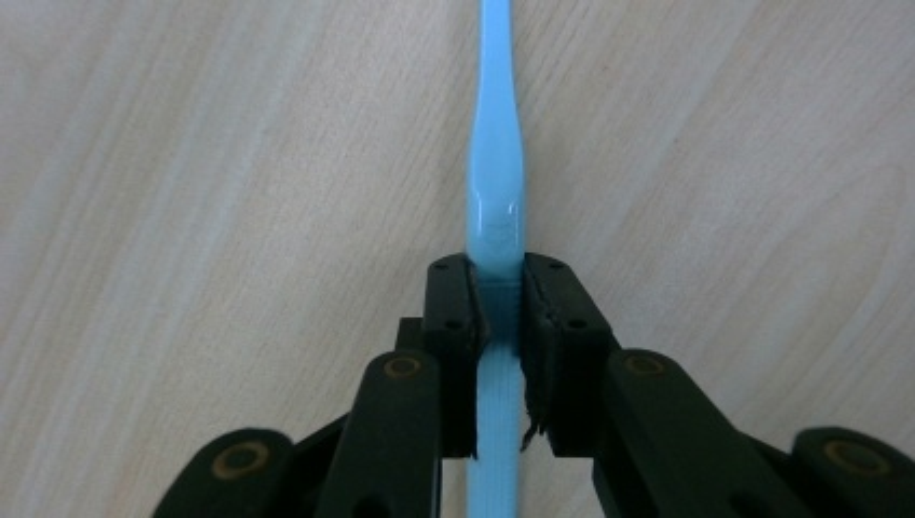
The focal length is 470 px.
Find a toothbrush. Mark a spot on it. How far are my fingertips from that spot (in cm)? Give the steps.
Where the fingertips would meet: at (497, 290), depth ≈ 11.4 cm
Toothbrush: at (497, 156), depth ≈ 9.6 cm
Ahead = object depth − fingertip depth = 9.6 − 11.4 = -1.8 cm
Right of the fingertips ≈ -0.1 cm
Down from the fingertips ≈ -2.8 cm
Straight-line distance = √(ahead² + right² + down²) = √((-1.8)² + (-0.1)² + (-2.8)²) = 3.3 cm
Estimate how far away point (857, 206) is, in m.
0.110
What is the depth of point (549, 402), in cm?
7.5
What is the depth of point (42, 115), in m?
0.109
